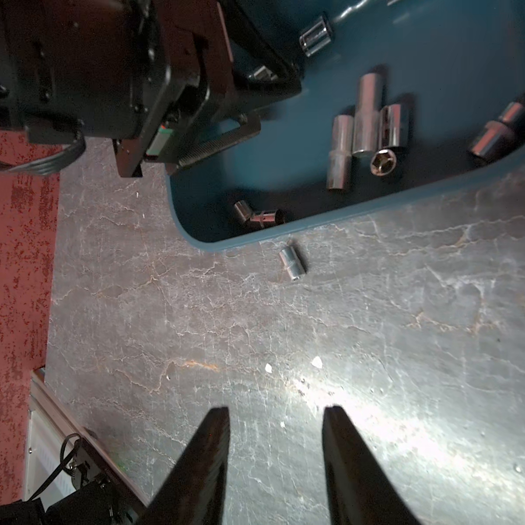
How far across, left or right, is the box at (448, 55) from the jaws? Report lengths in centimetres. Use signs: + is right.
+10.8

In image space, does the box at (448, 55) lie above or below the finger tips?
above

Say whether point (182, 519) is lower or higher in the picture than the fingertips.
lower

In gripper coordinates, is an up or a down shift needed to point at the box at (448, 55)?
up

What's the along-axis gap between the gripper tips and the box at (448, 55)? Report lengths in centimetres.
15.2

